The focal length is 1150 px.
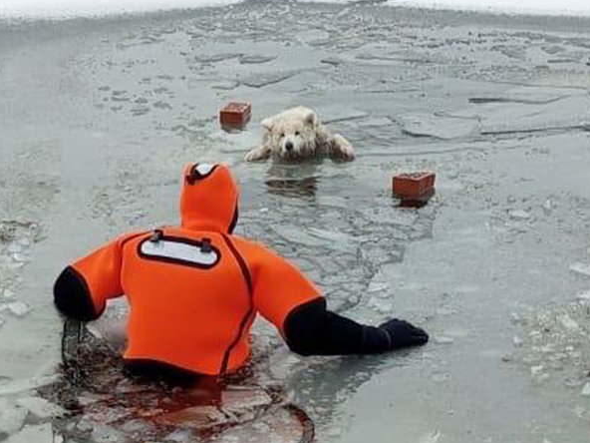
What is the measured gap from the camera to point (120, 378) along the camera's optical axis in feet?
15.2

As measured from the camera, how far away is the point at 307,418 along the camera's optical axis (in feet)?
14.3

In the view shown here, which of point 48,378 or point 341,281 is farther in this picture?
point 341,281

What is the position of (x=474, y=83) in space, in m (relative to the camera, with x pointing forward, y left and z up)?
(10.39, -1.62, 1.25)

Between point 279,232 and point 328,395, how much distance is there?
202 centimetres

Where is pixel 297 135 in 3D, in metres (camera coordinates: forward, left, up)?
(8.06, -0.02, 0.60)

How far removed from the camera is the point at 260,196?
7.19 meters

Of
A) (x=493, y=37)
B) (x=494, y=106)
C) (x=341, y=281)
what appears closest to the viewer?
(x=341, y=281)

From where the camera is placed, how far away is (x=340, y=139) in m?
8.17

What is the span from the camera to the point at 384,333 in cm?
487

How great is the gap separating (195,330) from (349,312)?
1024 mm

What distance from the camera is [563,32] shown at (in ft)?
43.0

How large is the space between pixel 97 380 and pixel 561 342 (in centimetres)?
196

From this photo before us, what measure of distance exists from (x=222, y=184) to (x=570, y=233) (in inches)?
97.5

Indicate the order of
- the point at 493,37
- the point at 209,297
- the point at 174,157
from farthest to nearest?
1. the point at 493,37
2. the point at 174,157
3. the point at 209,297

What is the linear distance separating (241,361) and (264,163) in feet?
11.4

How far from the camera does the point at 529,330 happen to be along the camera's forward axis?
5.07 m

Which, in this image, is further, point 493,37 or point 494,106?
point 493,37

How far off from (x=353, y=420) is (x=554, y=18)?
10716mm

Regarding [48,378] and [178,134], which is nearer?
[48,378]

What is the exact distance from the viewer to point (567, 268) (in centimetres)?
580

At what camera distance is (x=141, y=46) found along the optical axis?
12373 mm

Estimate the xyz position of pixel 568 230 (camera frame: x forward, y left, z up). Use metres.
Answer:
(6.42, -1.53, -0.05)
